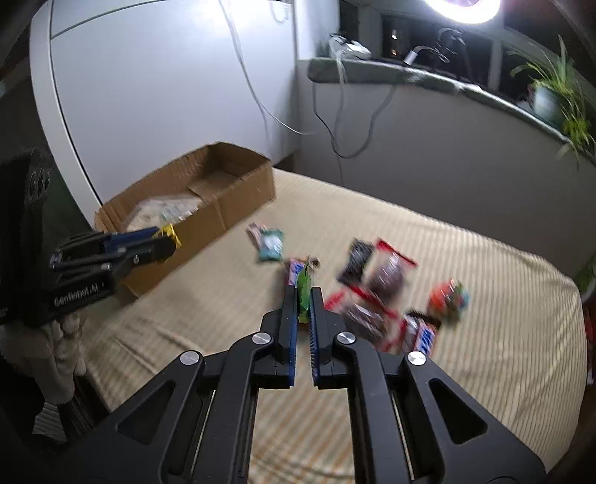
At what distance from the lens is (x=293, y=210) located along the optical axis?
1.066ft

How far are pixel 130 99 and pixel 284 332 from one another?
0.431 m

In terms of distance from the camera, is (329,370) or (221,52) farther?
(221,52)

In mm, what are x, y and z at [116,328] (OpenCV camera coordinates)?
(-216, 110, 190)

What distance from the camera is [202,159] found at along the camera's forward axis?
38.2 cm

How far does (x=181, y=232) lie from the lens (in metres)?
0.235

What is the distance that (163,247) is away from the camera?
6.27 inches

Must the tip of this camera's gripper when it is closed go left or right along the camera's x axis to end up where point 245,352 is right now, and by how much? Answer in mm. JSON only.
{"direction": "left", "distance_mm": 20}

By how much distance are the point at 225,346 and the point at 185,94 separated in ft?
1.455

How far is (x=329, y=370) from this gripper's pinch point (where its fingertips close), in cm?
6.3

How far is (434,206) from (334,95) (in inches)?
17.17

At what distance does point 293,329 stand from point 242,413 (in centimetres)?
4.3

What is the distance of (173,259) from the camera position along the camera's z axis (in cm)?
24.4

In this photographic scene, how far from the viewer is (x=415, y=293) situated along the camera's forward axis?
0.220 m

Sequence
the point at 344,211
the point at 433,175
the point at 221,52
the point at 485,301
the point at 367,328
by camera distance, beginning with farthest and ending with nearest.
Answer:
the point at 433,175
the point at 221,52
the point at 344,211
the point at 485,301
the point at 367,328

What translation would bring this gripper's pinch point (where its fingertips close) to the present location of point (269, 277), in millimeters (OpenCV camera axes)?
(-34, 9, 118)

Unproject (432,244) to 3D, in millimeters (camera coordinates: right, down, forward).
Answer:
(174, 11, 266)

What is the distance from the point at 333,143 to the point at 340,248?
502mm

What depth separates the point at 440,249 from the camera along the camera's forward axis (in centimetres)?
25.8

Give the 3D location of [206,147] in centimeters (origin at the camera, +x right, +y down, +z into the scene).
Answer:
(-17.2, -16.2, 37.8)

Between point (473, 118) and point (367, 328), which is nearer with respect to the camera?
point (367, 328)

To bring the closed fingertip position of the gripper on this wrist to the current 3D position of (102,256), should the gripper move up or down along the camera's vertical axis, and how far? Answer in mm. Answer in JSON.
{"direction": "up", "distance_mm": 22}

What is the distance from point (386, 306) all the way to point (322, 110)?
1.985 ft

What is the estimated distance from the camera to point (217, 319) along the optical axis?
0.209 meters

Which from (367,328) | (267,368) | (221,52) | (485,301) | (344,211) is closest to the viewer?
(267,368)

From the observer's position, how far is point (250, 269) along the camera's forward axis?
0.255 m
